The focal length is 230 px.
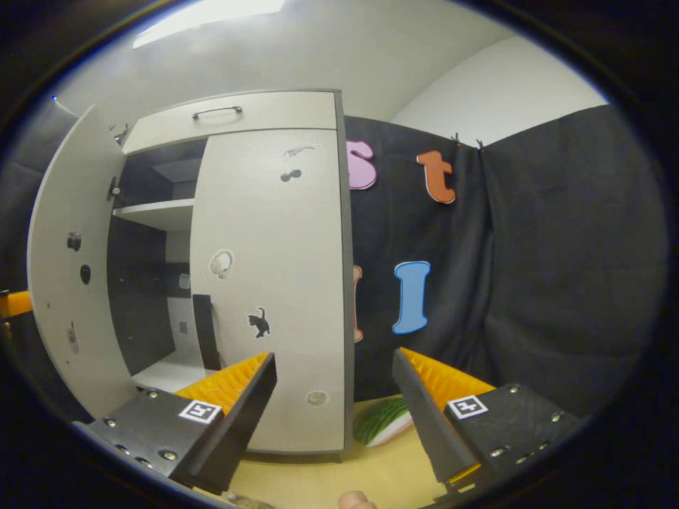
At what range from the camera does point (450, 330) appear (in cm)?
82.7

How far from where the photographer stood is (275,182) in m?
0.345

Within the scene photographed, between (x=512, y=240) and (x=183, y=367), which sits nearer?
(x=183, y=367)

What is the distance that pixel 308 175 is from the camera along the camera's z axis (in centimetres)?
35.9

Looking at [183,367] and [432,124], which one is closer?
[183,367]

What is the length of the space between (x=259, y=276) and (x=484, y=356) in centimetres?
108.6

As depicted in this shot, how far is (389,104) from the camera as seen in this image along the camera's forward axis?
1751 mm

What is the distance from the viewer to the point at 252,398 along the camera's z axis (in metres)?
0.092

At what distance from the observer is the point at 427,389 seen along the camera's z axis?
91 mm

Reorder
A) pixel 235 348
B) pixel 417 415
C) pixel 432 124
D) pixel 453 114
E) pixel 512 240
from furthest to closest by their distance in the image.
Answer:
pixel 432 124, pixel 453 114, pixel 512 240, pixel 235 348, pixel 417 415

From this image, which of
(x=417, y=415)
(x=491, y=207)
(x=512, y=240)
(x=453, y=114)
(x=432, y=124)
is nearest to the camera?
(x=417, y=415)

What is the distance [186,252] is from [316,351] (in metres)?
0.534

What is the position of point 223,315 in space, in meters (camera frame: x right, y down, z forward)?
(-0.178, 0.107, 0.306)

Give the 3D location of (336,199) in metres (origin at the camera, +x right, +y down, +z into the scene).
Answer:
(-0.005, -0.105, 0.366)

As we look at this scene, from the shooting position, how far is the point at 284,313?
1.084ft

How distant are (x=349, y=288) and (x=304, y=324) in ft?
0.314

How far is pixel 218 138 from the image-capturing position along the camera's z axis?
1.096 ft

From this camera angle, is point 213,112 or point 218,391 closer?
point 218,391

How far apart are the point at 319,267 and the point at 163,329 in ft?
1.746

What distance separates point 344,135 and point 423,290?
2.225 feet

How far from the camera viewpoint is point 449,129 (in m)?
1.242

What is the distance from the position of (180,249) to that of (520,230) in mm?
1268

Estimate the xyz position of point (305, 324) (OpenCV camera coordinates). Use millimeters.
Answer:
(-53, 125, 337)
